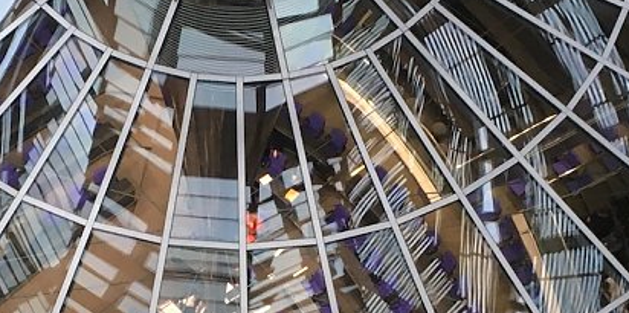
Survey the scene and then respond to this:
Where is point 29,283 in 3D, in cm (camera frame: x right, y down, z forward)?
(-538, 239, 2413)

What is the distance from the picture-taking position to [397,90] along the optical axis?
25.3 metres

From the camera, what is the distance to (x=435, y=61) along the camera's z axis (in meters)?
25.4

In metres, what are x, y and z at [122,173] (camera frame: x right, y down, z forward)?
(-3.68, 0.32, 24.68)

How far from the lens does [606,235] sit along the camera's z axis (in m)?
25.5

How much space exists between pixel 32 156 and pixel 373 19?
7139 millimetres

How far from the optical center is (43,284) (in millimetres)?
24158

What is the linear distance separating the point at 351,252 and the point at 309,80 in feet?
11.4

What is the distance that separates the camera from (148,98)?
2498 cm

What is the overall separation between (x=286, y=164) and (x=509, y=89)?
458 centimetres

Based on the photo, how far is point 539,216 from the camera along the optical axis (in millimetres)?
25423

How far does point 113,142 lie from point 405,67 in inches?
230

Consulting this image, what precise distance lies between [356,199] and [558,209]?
394 cm

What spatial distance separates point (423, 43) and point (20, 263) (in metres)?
8.83

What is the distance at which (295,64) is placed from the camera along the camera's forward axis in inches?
1003

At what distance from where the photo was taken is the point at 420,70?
25406mm

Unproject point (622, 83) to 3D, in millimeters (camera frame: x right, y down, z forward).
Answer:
(6026, -1431, 25898)

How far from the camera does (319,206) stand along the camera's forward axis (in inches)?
986
